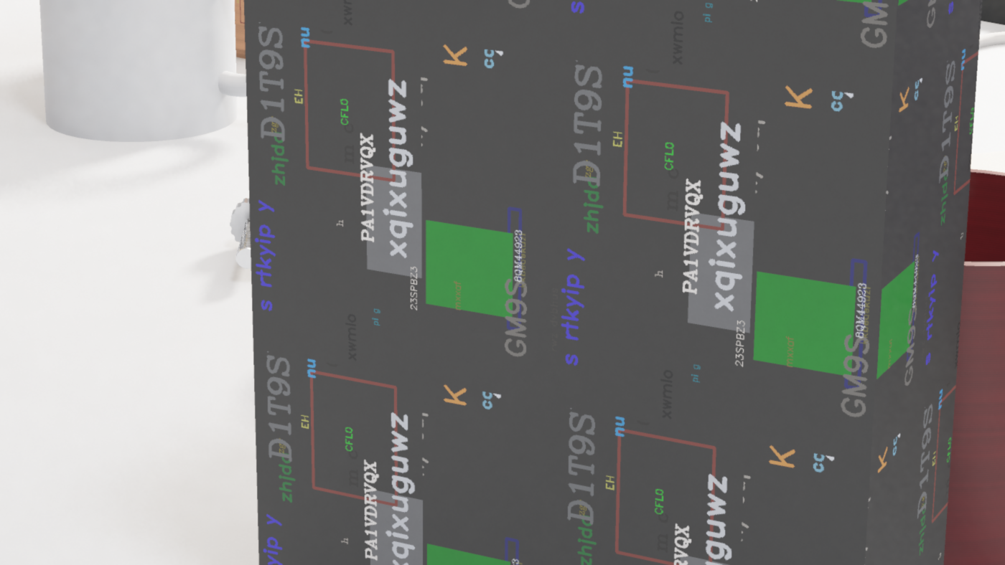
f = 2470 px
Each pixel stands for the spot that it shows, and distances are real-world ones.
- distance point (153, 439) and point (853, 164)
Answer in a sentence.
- It's about 28.5 cm.
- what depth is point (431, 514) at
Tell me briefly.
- 58.3 cm.
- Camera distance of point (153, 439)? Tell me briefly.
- 72.3 cm or so.
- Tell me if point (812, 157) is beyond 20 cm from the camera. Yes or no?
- yes
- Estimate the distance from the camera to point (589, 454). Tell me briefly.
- 55.8 cm.
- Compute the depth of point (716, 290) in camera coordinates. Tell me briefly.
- Estimated at 53.2 cm.
